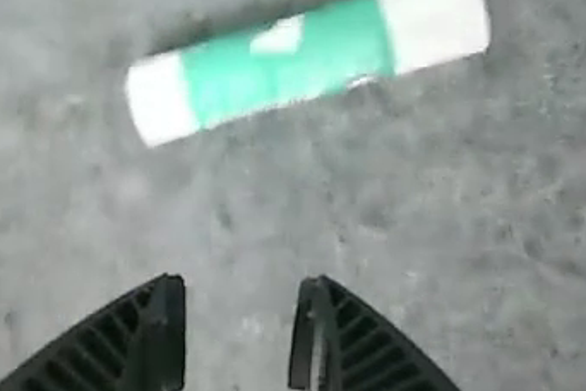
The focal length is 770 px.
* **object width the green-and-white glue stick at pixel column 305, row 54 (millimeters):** 19
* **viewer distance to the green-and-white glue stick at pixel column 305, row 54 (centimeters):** 17
